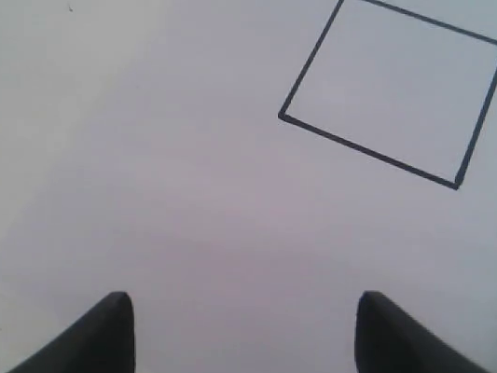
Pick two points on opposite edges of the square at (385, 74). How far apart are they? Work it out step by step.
True span ≈ 9.7 cm
Edges: (313, 49), (487, 111)
Apparent span = √((487 - 313)² + (111 - 49)²) = 185 px
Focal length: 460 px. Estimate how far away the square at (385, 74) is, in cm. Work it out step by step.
Depth = focal length × true span / apparent span = 460 × 9.7 / 185 = 24.1 cm
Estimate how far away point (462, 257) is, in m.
0.208
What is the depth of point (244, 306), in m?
0.204
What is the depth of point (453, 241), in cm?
21.2
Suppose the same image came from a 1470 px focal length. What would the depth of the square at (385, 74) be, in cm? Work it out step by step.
Depth = focal length × true span / apparent span = 1470 × 9.7 / 185 = 77.1 cm
